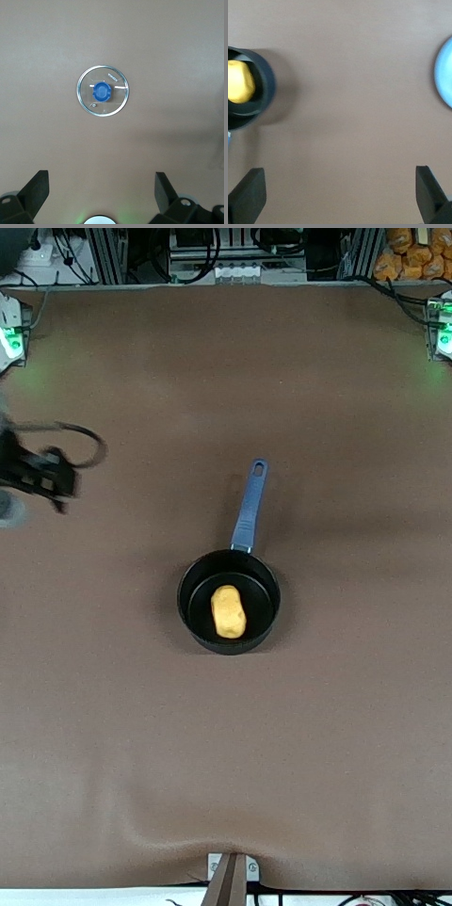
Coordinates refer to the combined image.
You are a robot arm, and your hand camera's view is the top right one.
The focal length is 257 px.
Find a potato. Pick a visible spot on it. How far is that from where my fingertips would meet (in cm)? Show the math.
Where the fingertips would meet: at (340, 170), depth ≈ 16.4 cm
Potato: at (236, 82), depth ≈ 53.1 cm
Ahead = object depth - fingertip depth = 53.1 - 16.4 = 36.7 cm
Right of the fingertips ≈ -24.2 cm
Down from the fingertips ≈ -5.0 cm
Distance = √(ahead² + right² + down²) = √(36.7² + (-24.2)² + (-5.0)²) = 44.2 cm
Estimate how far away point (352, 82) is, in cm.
57.9
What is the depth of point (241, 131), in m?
0.595
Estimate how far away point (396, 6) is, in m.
0.560
